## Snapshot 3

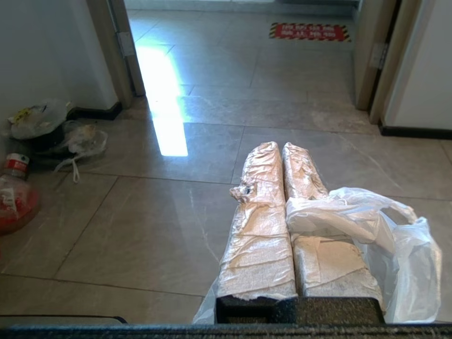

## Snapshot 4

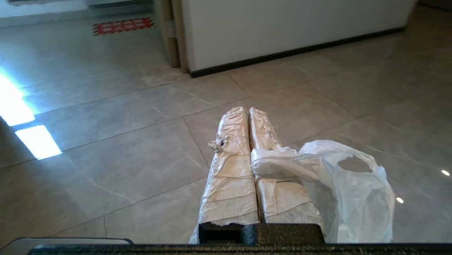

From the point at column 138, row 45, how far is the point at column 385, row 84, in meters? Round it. Around 1.9 meters.
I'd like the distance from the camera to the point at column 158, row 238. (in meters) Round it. Depth: 0.7 meters.
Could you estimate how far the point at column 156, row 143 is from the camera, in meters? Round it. Approximately 1.1 meters.
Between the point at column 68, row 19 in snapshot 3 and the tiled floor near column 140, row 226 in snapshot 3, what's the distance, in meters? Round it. Straight line: 0.9 meters.
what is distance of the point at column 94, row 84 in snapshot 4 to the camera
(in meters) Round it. It's 1.5 meters away.
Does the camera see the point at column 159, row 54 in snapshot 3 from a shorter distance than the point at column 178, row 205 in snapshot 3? No.
